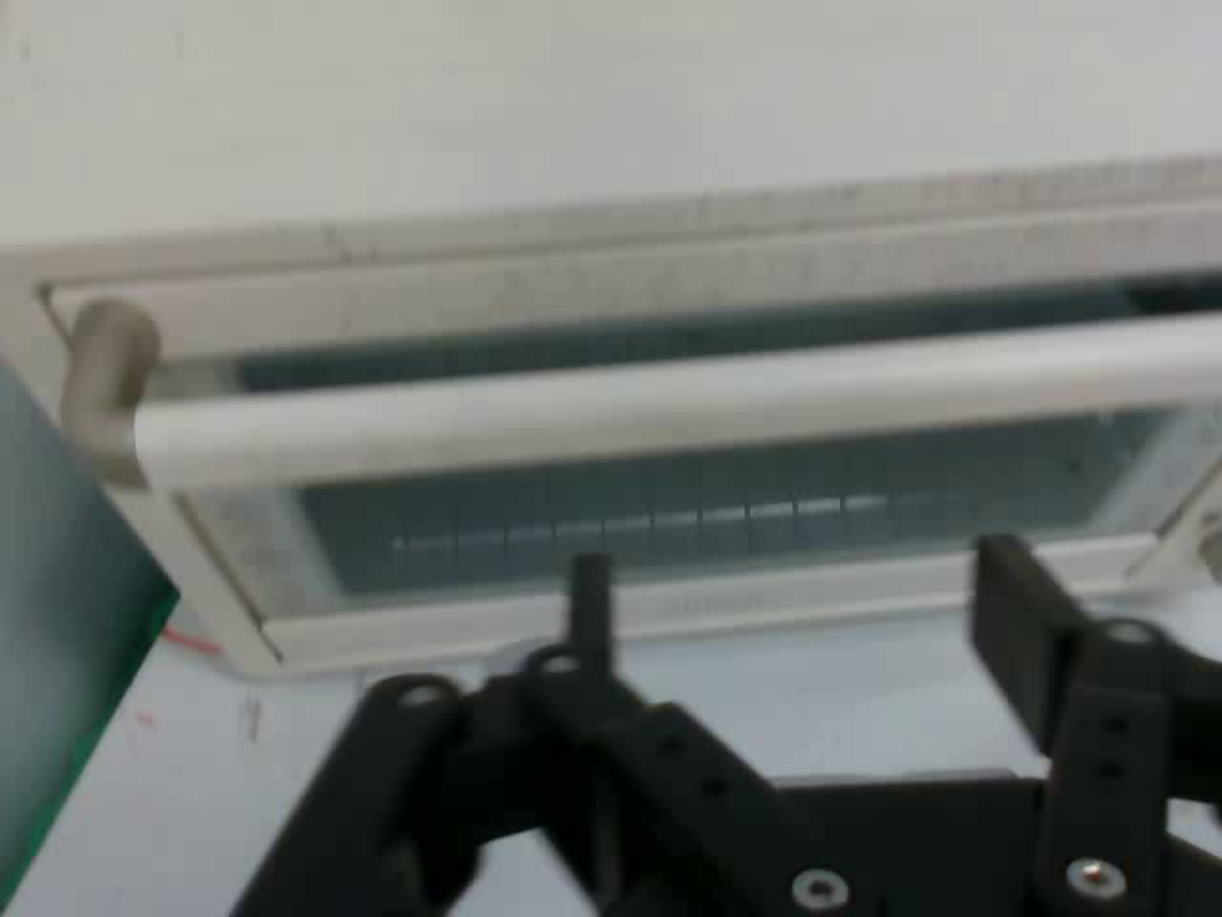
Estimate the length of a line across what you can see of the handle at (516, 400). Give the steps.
Real size ~ 27.4 cm
Opposite edges: (65, 395), (1138, 408)
Size in the image = sqrt((1138 - 65)**2 + (408 - 395)**2) = 1073 px
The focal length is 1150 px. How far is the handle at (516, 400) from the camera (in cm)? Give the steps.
Depth = focal length * real size / size in the image = 1150 * 27.4 / 1073 = 29.4 cm
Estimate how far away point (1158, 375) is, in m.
0.297
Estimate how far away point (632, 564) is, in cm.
57.5
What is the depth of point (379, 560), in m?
0.569
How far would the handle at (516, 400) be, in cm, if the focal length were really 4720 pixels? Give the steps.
Depth = focal length * real size / size in the image = 4720 * 27.4 / 1073 = 120.5 cm
